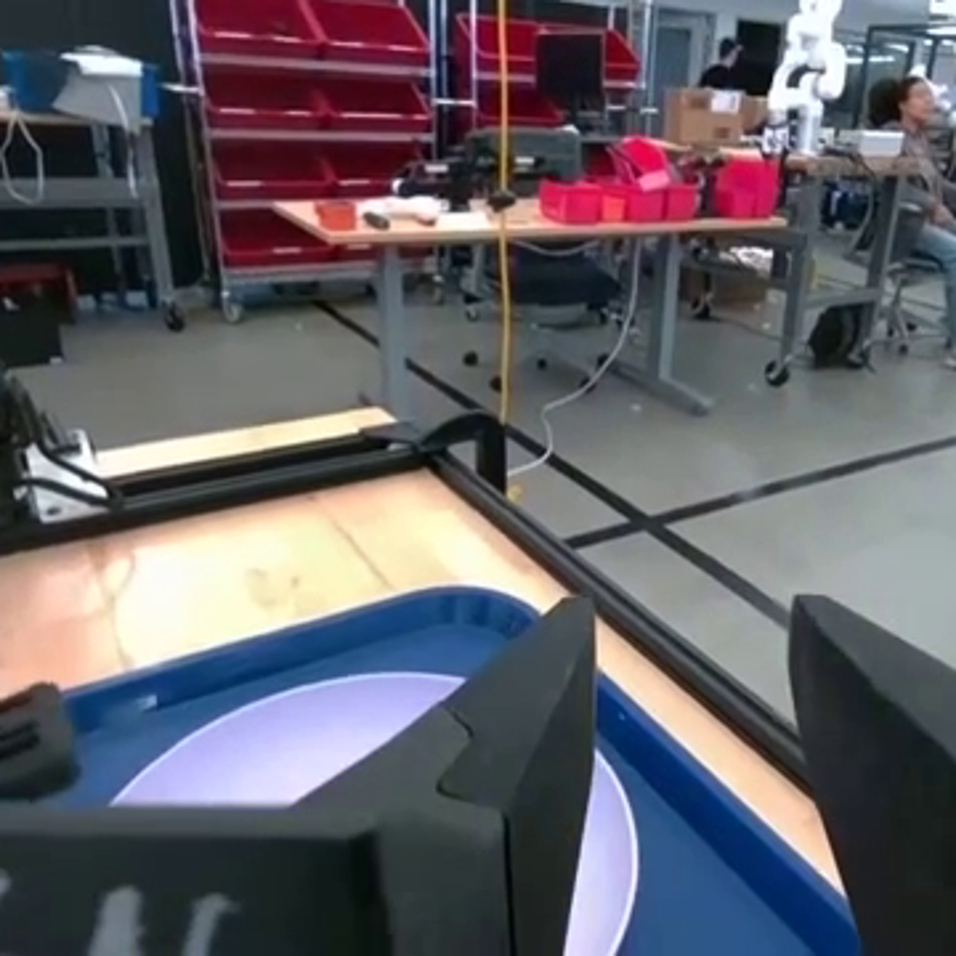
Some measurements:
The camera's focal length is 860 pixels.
Tell me how far the end effector's fingertips are from the tray at (x=736, y=901). Report lengths in cm. Round it. Answer in JSON.
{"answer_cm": 36}
So how far away from us is the plate at (x=327, y=720) in this picture in cm? Round it. Answer in JSON.
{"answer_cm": 48}
Compute the x-y correction (gripper frame, no approach) needed to point the gripper at the plate at (x=327, y=720). Report lengths in cm. Round it. Answer in JSON. Positive means left and down.
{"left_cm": 17, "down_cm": 24}
